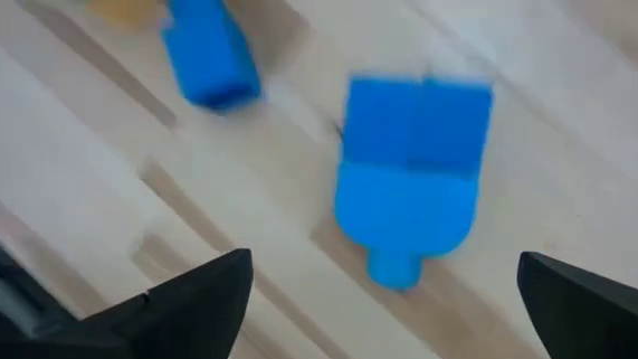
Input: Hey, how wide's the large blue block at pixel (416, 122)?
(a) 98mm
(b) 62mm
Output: b
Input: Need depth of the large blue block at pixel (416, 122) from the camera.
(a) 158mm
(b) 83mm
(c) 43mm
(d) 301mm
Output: a
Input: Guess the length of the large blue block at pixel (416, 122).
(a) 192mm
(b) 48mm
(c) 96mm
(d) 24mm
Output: c
